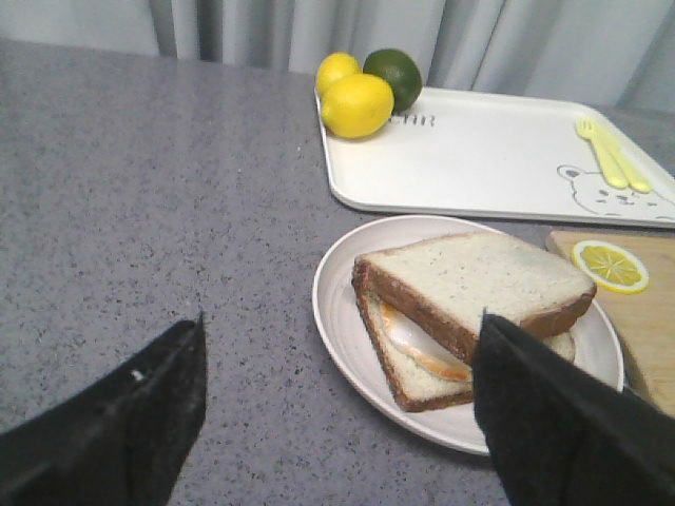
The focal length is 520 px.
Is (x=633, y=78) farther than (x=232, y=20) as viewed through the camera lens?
Yes

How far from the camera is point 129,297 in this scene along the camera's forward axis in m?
0.34

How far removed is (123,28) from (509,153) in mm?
481

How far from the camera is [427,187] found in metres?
0.50

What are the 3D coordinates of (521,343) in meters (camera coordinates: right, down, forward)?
(0.033, 0.021, 0.094)

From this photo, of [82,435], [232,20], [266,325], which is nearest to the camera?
[82,435]

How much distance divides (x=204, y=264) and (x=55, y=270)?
0.10 m

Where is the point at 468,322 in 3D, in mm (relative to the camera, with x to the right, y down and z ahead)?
(70, 50, 280)

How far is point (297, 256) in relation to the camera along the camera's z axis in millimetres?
393

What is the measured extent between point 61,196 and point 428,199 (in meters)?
0.31

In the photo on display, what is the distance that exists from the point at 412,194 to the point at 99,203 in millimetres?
267

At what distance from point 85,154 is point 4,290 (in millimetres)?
166

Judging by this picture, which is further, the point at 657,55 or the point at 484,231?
the point at 657,55

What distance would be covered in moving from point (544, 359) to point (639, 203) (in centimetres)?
51.8

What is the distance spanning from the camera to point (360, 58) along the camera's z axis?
70.6 cm

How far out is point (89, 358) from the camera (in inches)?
11.75

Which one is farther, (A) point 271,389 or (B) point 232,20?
(B) point 232,20

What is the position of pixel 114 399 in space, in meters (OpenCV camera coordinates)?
(-0.032, 0.024, 0.075)

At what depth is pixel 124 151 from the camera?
0.47 metres

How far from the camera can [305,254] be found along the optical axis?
1.300ft

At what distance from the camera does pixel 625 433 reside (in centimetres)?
6.9

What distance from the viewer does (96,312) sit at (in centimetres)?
32.5

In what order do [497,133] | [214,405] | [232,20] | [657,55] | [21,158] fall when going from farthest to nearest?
[657,55]
[232,20]
[497,133]
[21,158]
[214,405]
